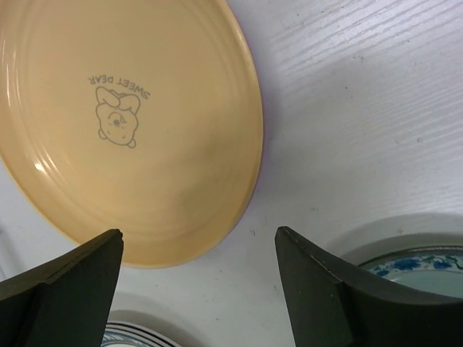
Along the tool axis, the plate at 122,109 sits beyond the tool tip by 92 mm.
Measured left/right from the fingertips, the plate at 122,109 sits 51 mm to the left.
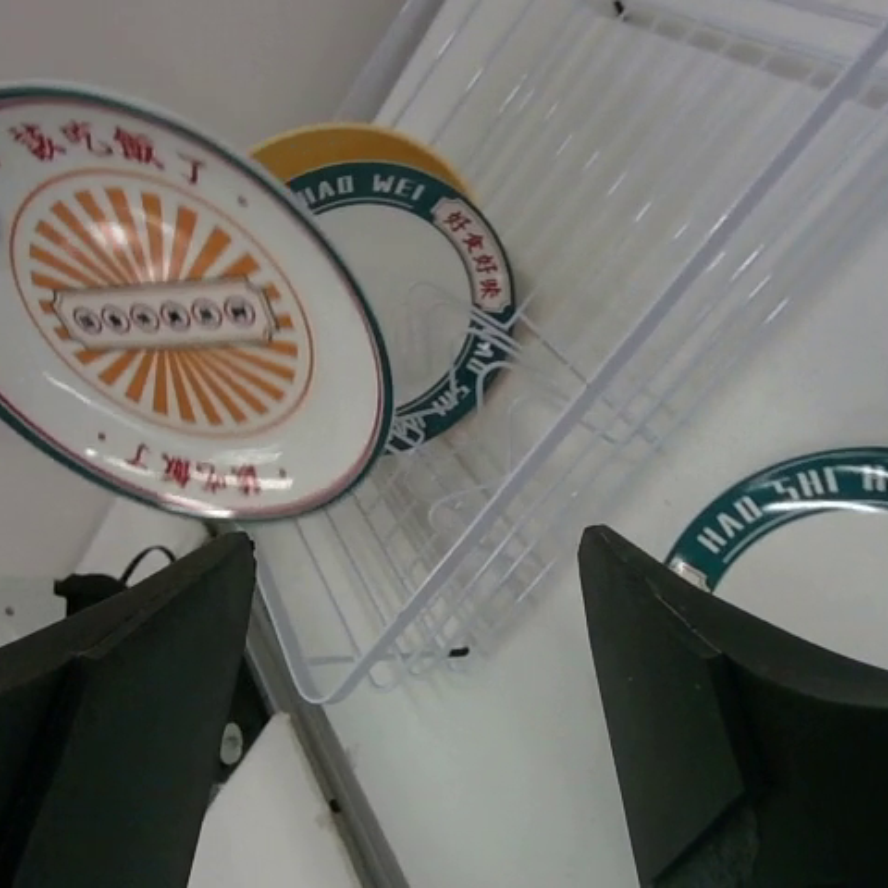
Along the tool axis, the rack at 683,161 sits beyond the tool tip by 313 mm.
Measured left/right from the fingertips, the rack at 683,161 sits 145 mm to the right.
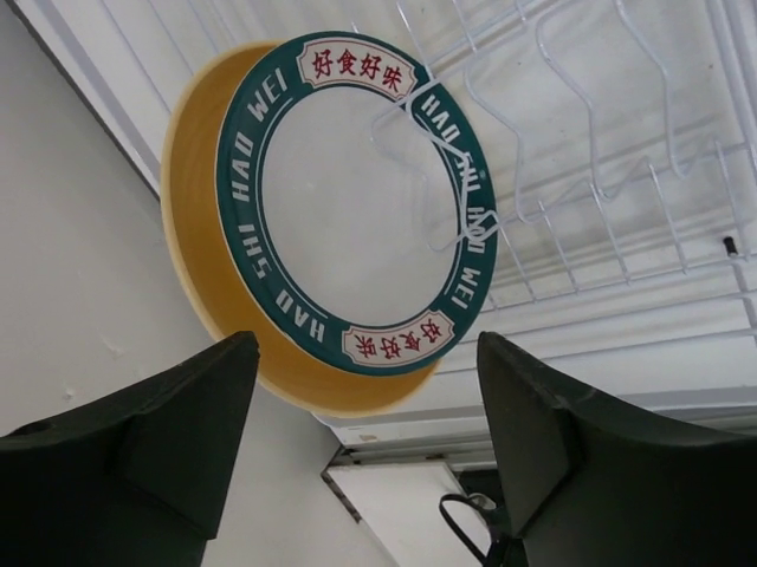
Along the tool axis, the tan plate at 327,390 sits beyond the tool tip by 17 mm.
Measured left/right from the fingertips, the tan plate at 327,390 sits 19 mm to the left.
